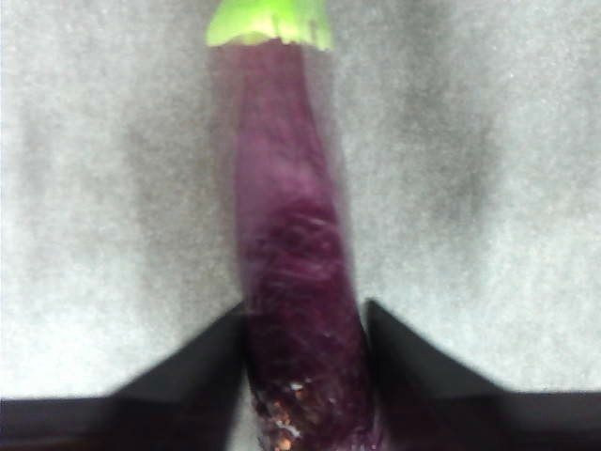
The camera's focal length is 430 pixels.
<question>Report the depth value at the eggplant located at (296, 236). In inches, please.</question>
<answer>4.1 inches</answer>
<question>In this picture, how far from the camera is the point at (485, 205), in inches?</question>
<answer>5.7 inches</answer>
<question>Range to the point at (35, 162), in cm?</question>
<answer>13.9 centimeters</answer>
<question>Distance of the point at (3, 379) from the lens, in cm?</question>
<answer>15.1 centimeters</answer>
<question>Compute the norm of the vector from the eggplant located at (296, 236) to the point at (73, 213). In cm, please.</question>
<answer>8.4 centimeters</answer>
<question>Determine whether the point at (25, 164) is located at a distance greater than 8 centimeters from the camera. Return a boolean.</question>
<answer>true</answer>
